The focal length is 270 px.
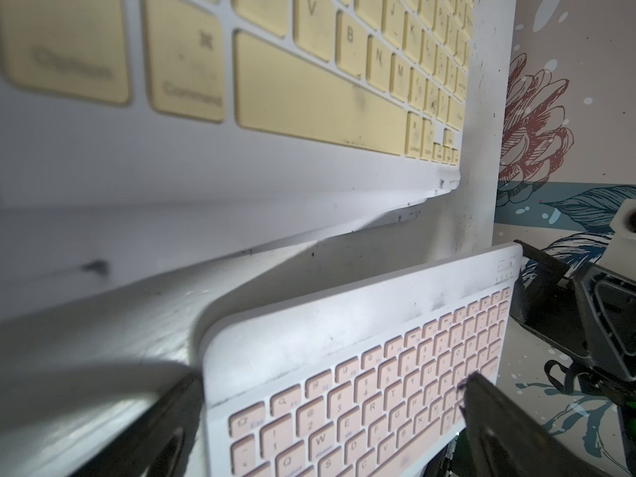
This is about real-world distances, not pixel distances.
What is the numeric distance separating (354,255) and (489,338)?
0.175 m

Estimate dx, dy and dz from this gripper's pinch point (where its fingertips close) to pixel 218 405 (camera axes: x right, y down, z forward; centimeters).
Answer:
(-4.3, 1.2, 1.1)

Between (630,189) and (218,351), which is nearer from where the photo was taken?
(218,351)

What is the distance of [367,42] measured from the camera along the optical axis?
3.85 inches

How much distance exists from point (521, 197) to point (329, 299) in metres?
0.584

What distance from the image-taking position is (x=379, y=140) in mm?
112

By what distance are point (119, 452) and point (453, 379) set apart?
0.757ft

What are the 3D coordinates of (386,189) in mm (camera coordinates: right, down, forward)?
(33, -22, 124)

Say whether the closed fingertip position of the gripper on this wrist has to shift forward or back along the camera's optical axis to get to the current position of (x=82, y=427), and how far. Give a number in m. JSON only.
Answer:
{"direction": "back", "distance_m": 0.018}

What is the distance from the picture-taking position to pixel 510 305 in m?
0.254

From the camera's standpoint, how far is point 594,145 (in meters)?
0.436

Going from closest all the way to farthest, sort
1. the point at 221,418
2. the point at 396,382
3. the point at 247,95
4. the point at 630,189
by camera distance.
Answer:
the point at 247,95
the point at 221,418
the point at 396,382
the point at 630,189

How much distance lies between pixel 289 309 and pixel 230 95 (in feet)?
0.268

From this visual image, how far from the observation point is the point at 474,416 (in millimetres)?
86

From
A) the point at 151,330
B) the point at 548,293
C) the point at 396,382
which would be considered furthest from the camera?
the point at 548,293

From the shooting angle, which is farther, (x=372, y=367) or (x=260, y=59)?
(x=372, y=367)

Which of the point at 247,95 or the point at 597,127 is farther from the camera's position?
the point at 597,127

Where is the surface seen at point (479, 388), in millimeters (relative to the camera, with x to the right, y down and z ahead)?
(52, 45, 84)

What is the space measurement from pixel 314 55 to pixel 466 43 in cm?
15.3

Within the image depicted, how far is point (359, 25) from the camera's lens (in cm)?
9.3

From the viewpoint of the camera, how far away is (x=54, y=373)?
0.238 feet

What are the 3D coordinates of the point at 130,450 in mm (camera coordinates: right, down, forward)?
(-44, 47, 66)

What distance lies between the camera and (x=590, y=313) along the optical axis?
185mm

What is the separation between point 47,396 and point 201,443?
5.7 cm

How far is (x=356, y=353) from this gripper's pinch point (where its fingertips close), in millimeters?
55

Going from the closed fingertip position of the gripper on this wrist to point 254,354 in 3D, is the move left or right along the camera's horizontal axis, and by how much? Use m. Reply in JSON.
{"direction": "left", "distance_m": 0.031}

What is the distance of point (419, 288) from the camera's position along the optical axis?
0.555ft
